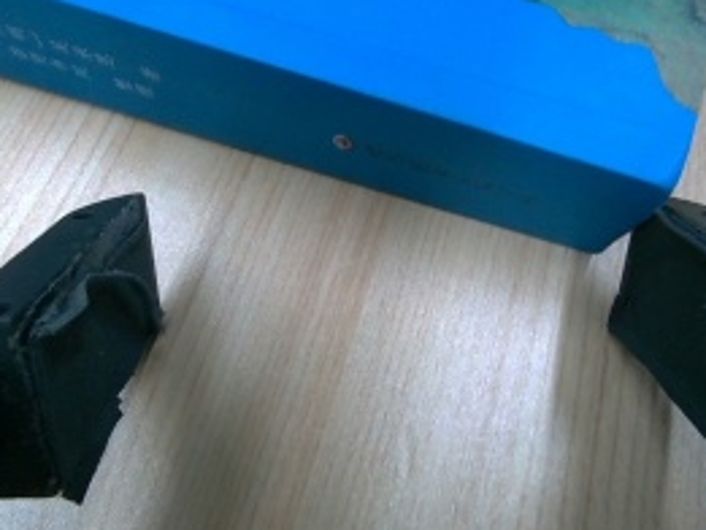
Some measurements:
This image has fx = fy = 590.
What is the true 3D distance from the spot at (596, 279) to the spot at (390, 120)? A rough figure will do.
5cm.

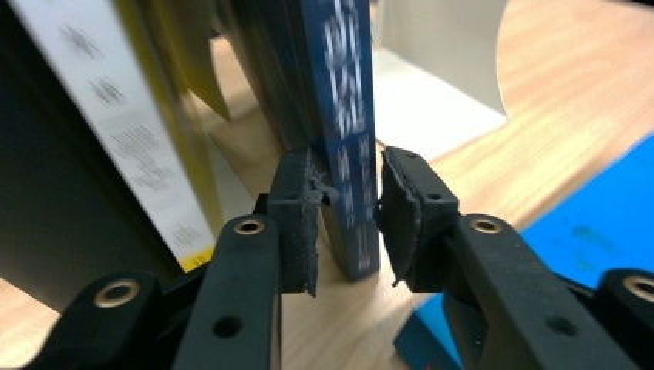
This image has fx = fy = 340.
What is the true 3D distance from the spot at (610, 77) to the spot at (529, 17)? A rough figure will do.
12cm.

